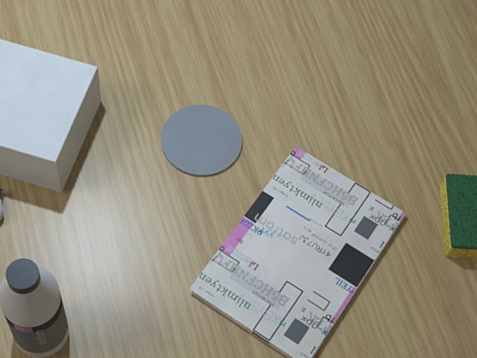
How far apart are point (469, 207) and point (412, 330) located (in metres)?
0.16

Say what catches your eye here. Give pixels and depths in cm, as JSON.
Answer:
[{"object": "coaster", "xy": [201, 140], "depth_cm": 112.9}]

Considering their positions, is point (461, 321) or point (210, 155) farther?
point (210, 155)

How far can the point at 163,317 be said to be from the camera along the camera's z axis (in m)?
1.03

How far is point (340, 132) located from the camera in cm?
115.3

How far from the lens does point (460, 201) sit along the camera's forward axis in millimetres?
1085

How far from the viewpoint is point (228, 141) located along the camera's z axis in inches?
44.54

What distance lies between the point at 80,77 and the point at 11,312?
0.989 ft

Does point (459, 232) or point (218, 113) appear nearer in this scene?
point (459, 232)

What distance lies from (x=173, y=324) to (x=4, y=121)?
0.937ft

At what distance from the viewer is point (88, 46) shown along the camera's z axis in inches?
46.65

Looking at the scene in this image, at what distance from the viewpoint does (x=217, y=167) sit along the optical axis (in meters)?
1.11

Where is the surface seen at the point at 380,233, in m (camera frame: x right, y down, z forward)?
(0.161, 0.061, 1.084)

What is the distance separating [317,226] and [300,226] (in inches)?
0.77

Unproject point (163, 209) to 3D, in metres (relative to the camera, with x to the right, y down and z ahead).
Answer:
(-0.085, 0.034, 1.088)

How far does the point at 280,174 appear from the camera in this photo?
111.0 centimetres

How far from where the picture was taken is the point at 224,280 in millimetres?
1043
